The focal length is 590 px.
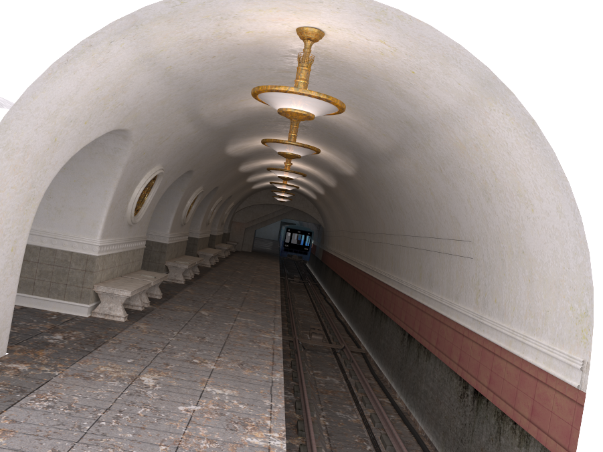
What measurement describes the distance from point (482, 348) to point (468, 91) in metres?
3.50

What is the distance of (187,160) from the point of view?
12451 mm

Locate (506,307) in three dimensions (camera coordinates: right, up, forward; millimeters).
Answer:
(2429, -970, 7075)

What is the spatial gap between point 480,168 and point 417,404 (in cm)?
519

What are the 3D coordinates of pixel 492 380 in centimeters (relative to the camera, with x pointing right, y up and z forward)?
(230, -186, 721)

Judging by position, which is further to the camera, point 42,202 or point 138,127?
point 42,202

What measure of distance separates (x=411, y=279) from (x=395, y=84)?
5836 mm

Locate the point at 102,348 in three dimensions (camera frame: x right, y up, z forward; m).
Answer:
(-2.55, -1.57, 7.57)

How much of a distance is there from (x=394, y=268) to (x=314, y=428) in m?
5.76

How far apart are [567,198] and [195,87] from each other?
4.93 meters

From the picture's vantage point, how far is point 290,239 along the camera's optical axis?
43.1 meters

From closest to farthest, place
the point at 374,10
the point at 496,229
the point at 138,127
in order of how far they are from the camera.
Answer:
1. the point at 374,10
2. the point at 496,229
3. the point at 138,127

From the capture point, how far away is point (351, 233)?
71.2 feet

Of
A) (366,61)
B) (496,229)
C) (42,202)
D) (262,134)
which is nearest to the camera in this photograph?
(366,61)

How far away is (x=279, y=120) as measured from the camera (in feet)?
38.4

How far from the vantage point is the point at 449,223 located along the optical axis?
9130mm

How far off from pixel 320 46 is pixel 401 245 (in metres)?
7.13

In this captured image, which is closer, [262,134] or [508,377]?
[508,377]

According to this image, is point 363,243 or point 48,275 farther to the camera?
point 363,243

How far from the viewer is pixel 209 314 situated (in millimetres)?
11471

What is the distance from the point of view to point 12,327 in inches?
306

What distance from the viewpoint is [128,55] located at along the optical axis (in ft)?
19.1

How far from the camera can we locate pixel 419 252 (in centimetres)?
1141
